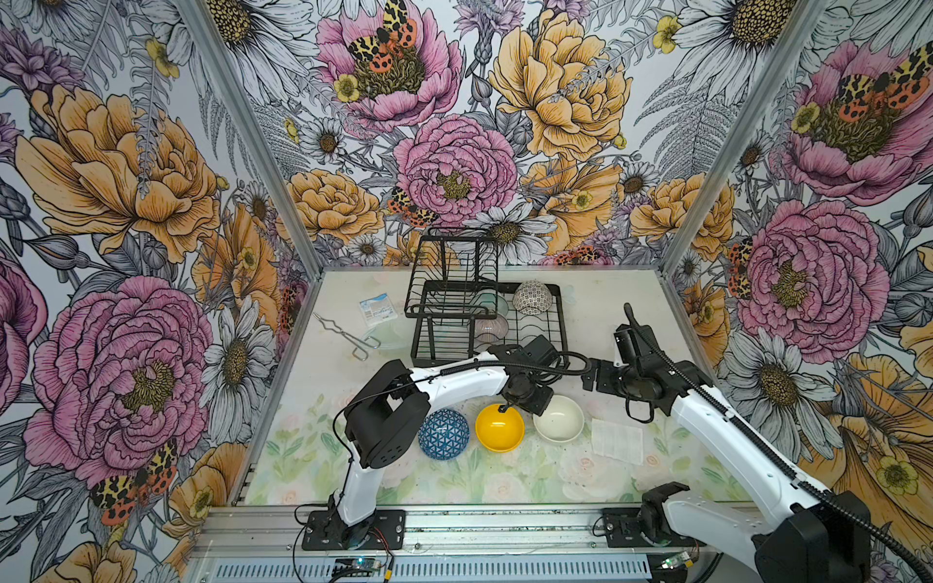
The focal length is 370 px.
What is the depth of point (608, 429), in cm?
89.2
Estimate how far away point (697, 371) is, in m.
0.568
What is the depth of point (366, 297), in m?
1.160
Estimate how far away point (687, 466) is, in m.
0.841
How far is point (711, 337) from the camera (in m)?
1.063
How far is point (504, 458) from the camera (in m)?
0.844
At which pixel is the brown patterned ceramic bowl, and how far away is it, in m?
(531, 297), 1.120 m
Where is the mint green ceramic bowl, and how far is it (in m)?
(490, 301), 0.818 m
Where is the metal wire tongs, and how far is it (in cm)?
(360, 346), 104.8 cm
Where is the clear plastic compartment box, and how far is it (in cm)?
(617, 441), 87.2 cm
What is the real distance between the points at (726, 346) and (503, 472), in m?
0.688
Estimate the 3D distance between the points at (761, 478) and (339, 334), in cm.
97.6
